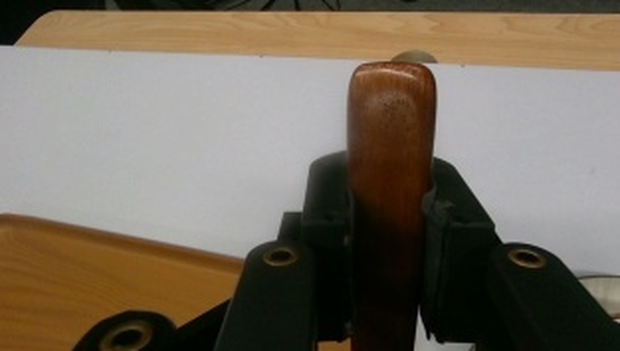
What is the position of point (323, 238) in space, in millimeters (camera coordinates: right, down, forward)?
(2, 11, 74)

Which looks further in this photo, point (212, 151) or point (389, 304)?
point (212, 151)

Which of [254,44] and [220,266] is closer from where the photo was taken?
[220,266]

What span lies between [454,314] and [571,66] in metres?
0.391

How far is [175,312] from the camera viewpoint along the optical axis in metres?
0.312

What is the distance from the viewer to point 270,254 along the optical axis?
0.072 m

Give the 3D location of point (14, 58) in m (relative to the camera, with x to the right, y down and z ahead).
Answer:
(-0.367, -0.146, 0.555)

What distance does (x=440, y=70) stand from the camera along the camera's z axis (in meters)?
0.383

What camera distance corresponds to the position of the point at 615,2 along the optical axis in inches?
48.74

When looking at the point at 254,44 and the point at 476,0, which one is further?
the point at 476,0

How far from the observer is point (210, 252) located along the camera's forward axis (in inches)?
12.71

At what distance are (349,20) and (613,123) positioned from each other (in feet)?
0.937

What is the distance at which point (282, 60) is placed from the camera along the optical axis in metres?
0.439

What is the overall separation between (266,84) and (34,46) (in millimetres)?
381

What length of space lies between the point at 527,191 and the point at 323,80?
207 millimetres

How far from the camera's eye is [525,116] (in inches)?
13.19

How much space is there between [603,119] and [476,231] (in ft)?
1.049

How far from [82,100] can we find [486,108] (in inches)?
16.29

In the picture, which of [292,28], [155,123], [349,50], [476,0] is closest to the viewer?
[155,123]

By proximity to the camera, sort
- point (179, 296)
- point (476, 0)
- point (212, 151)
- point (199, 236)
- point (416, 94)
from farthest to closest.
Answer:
1. point (476, 0)
2. point (212, 151)
3. point (199, 236)
4. point (179, 296)
5. point (416, 94)

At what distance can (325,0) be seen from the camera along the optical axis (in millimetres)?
1563

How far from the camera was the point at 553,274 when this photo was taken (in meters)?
0.065

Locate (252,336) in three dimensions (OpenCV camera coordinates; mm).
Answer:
(-7, 20, 55)
